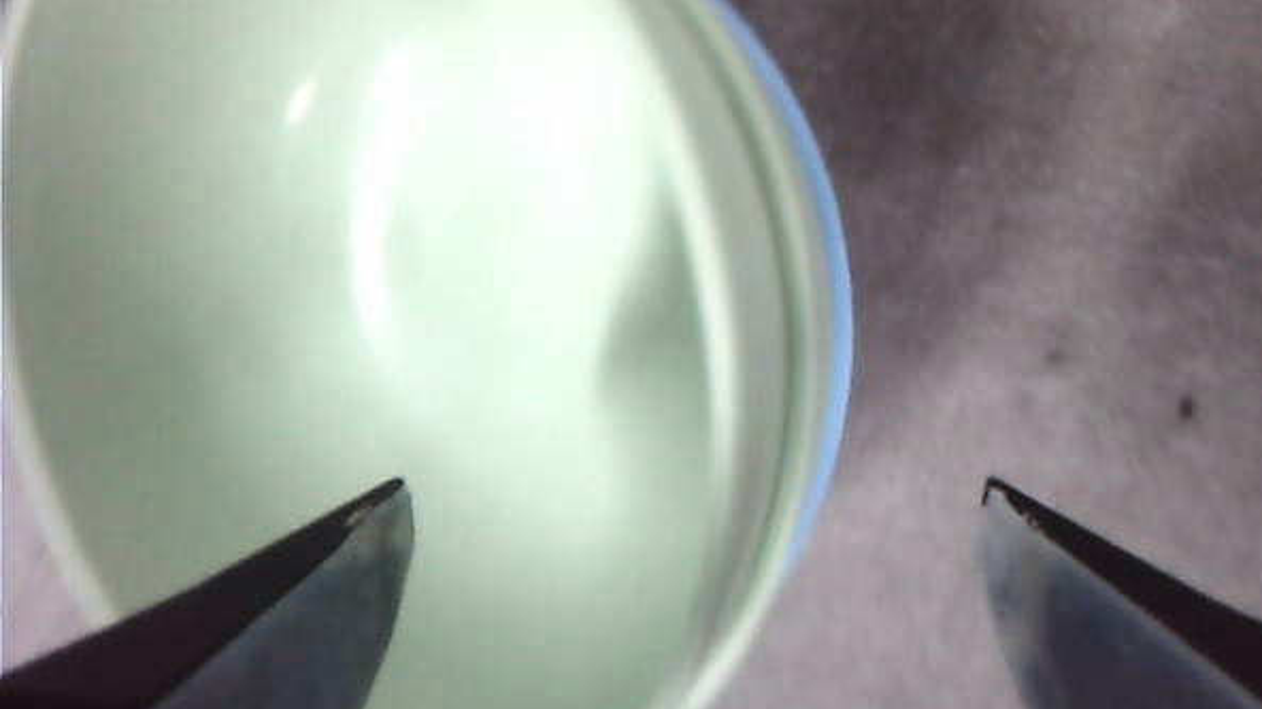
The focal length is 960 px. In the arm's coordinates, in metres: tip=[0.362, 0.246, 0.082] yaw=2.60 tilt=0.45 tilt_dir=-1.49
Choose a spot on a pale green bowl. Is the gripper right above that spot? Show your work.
Pale green bowl: at (405, 177)
Where the gripper would land: (697, 503)
Offset right in the picture ≈ -0.075 m
Offset up in the picture ≈ 0.053 m
Picture right, in the arm's axes = (cos(yaw), sin(yaw)) = (cos(2.60), sin(2.60)) = (-0.857, 0.516)
Picture up, in the arm's axes = (-sin(yaw), cos(yaw)) = (-0.516, -0.857)
Move = offset right × picture right + offset up × picture up = -0.075 × (-0.857, 0.516) + 0.053 × (-0.516, -0.857) = (0.037, -0.084) m
New position = tip + move = (0.362, 0.246) + (0.037, -0.084) = (0.399, 0.162) m
Length of the move = √(0.037² + (-0.084)²) = 0.092 m
Lined up (within 0.02 m)? 0.092 ≥ 0.02, so no
